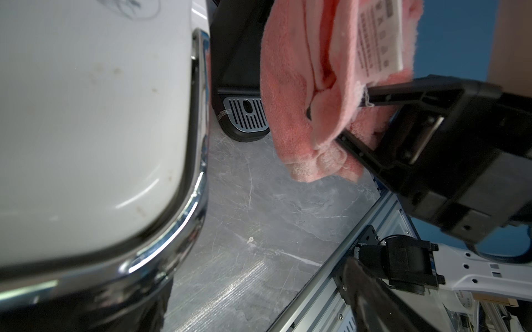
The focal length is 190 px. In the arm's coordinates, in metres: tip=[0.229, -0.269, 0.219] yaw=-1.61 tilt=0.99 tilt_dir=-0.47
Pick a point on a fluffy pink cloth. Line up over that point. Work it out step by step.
Fluffy pink cloth: at (309, 75)
Spot straight below the gripper: (179, 254)
Offset right in the picture ≈ 0.017 m
Offset up in the picture ≈ 0.104 m
Picture right, in the arm's axes = (cos(yaw), sin(yaw)) = (cos(-1.61), sin(-1.61)) = (-0.039, -0.999)
Picture up, in the arm's axes = (-sin(yaw), cos(yaw)) = (0.999, -0.039)
Move = offset right · picture right + offset up · picture up = 0.017 · (-0.039, -0.999) + 0.104 · (0.999, -0.039) = (0.103, -0.021) m
New position = tip + move = (0.229, -0.269) + (0.103, -0.021) = (0.332, -0.290) m
Distance to move = √(0.103² + (-0.021)²) = 0.105 m
Lined up before the move (within 0.02 m)? 0.105 ≥ 0.02, so no
